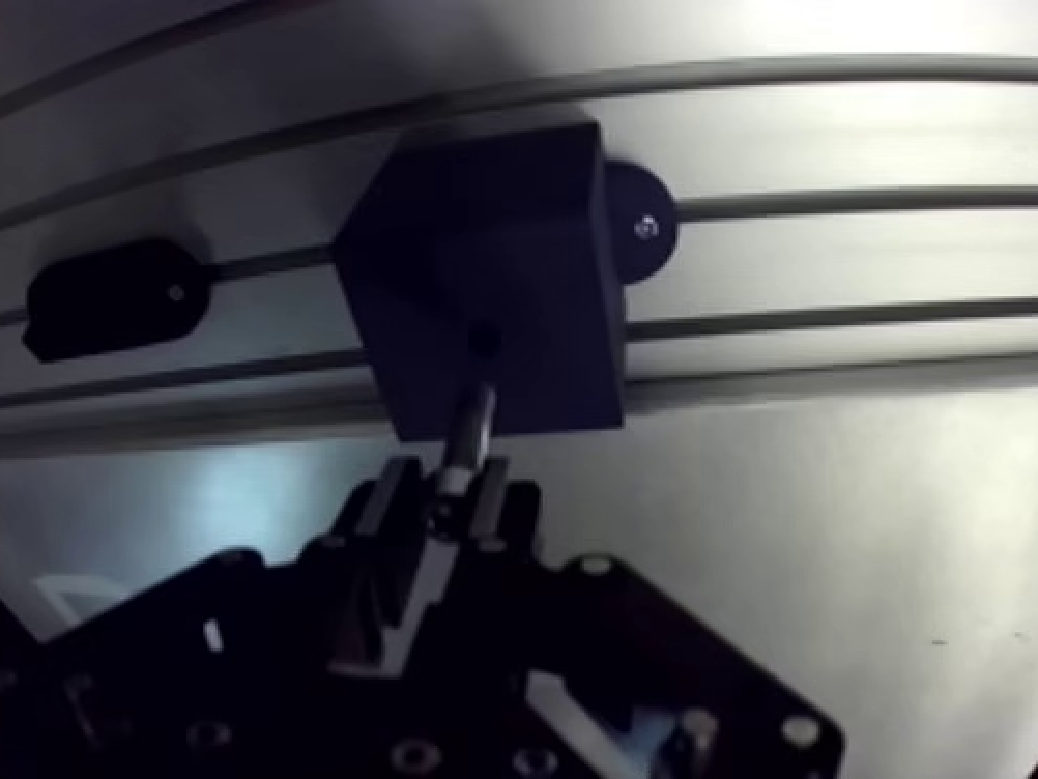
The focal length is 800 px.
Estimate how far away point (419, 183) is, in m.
0.235
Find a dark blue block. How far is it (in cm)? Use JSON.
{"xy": [473, 241], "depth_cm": 20.8}
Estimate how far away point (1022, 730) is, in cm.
49.5
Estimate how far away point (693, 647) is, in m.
0.108
